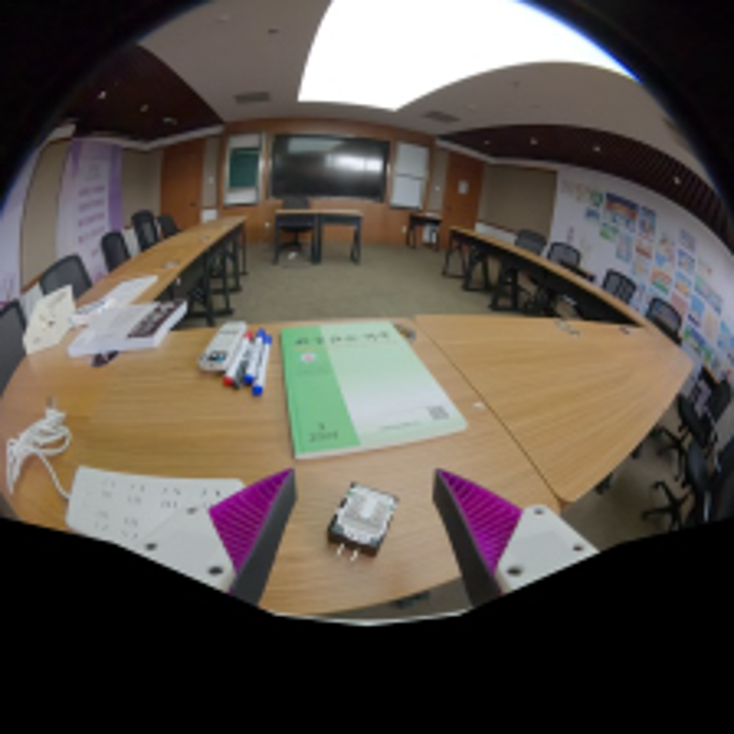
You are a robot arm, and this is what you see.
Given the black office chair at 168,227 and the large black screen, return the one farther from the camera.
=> the large black screen
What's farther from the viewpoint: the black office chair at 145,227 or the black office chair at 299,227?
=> the black office chair at 299,227
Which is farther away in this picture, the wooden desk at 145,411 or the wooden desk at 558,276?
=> the wooden desk at 558,276
